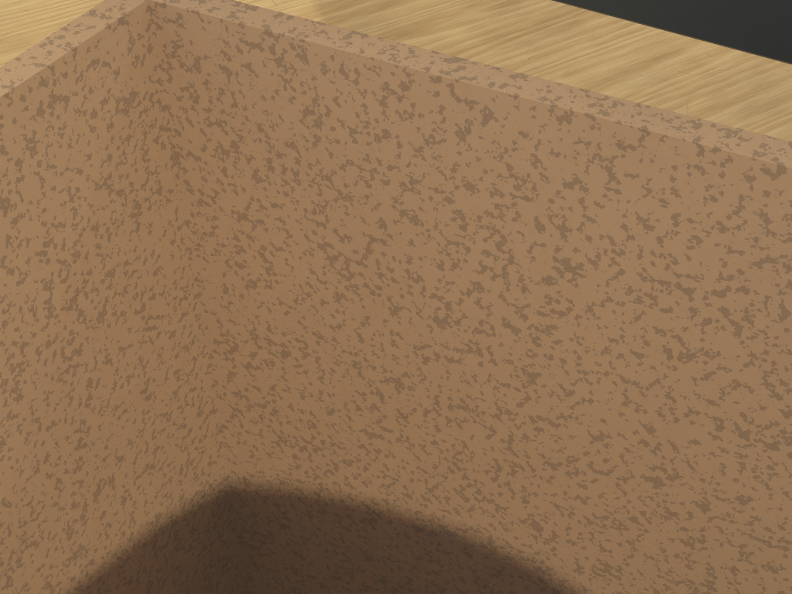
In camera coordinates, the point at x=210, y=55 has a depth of 20.5 centimeters.
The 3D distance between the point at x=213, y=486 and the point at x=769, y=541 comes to 13.4 centimeters.
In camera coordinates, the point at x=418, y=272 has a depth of 21.2 centimeters.
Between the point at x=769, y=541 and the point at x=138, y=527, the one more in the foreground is the point at x=769, y=541.
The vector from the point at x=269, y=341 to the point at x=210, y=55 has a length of 6.7 centimeters.
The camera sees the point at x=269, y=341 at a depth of 24.7 centimeters.
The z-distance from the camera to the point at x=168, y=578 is 27.7 centimeters.
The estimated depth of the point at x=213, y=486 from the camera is 28.3 centimeters.
